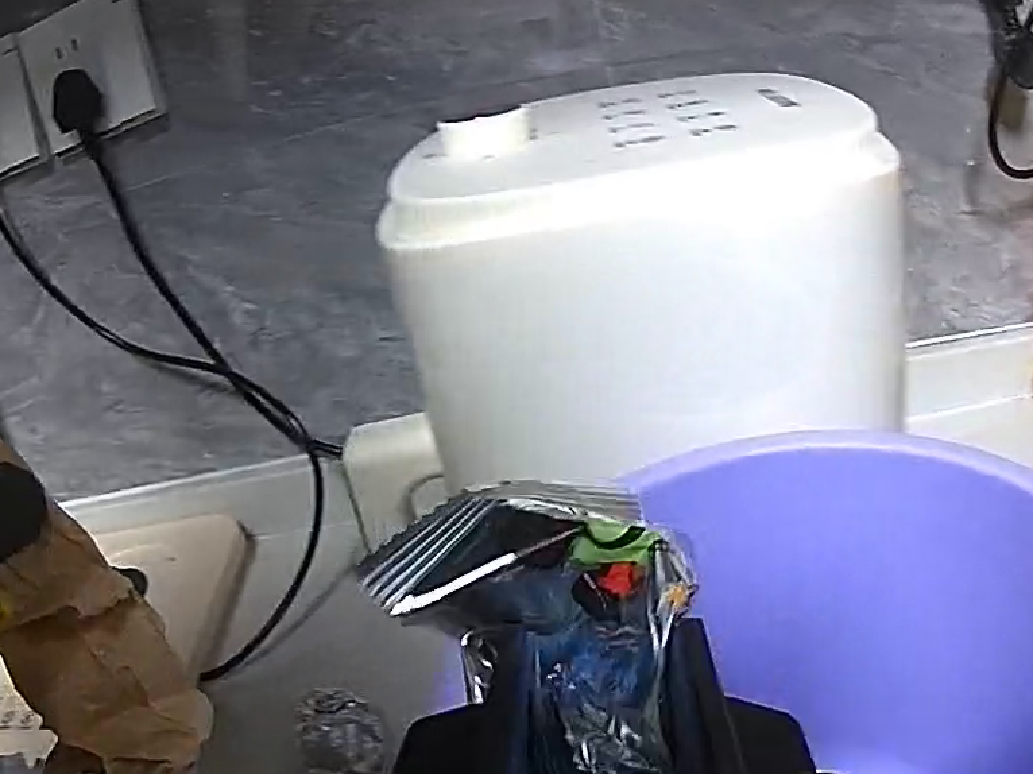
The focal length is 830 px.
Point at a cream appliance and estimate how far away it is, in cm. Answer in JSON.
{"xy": [629, 277], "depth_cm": 25.9}
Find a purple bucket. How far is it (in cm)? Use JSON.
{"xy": [972, 647], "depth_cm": 25.9}
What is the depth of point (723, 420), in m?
0.284
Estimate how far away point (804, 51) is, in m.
0.440
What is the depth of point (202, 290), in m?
0.487
